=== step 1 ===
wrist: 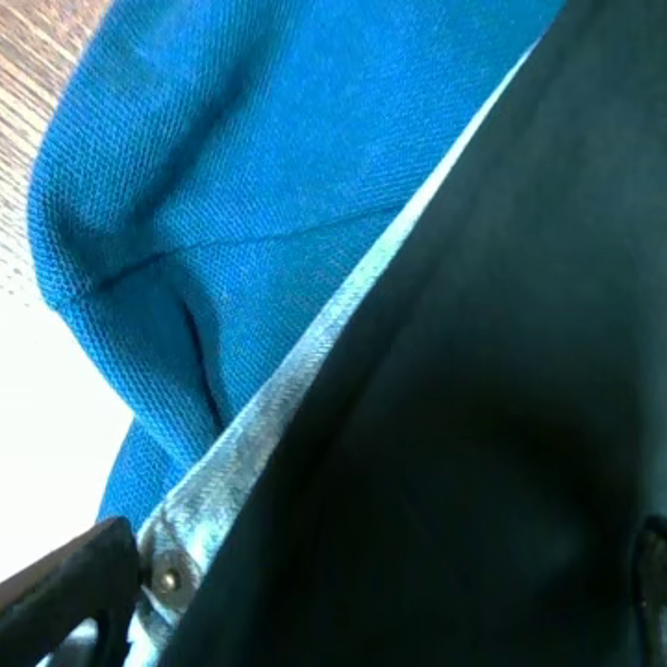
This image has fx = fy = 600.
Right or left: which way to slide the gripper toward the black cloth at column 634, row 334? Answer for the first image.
right
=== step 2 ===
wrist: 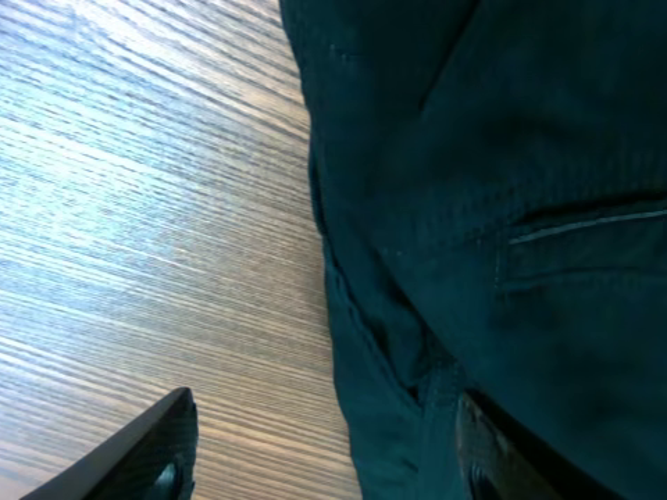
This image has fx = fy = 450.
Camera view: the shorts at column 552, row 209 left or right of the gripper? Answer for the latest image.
right
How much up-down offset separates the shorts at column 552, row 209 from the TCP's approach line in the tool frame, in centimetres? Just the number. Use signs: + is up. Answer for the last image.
+2.7
